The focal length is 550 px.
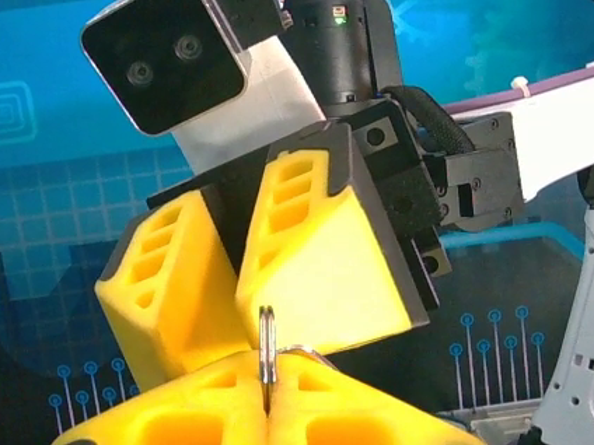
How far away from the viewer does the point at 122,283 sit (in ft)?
0.436

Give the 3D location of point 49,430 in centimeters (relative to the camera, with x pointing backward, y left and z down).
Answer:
(-72.4, 33.2, 27.9)

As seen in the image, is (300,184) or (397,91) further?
(397,91)

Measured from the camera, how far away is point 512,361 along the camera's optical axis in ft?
2.462

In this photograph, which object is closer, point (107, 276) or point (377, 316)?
point (377, 316)

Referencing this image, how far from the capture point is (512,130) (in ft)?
0.943

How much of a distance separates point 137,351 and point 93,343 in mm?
651

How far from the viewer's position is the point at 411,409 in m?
0.075

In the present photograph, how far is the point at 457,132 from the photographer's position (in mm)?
259

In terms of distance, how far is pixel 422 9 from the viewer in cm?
66.4

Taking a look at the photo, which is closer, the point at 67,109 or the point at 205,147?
the point at 205,147

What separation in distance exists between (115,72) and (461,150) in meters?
0.163

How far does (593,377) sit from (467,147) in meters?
0.240

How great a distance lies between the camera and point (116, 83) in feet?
0.549

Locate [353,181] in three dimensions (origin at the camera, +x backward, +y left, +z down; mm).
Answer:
(-124, -13, -9)

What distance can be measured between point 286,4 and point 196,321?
15.3 centimetres

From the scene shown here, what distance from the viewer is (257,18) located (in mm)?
164

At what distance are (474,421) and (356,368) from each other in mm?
161

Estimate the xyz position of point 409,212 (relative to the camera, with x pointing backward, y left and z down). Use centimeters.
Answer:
(-17.9, -3.6, -0.4)

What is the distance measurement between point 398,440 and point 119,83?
14.0cm

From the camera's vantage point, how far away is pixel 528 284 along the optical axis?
734mm

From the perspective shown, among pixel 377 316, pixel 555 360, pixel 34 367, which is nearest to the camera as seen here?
pixel 377 316

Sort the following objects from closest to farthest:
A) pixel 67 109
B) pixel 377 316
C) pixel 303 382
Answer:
1. pixel 303 382
2. pixel 377 316
3. pixel 67 109
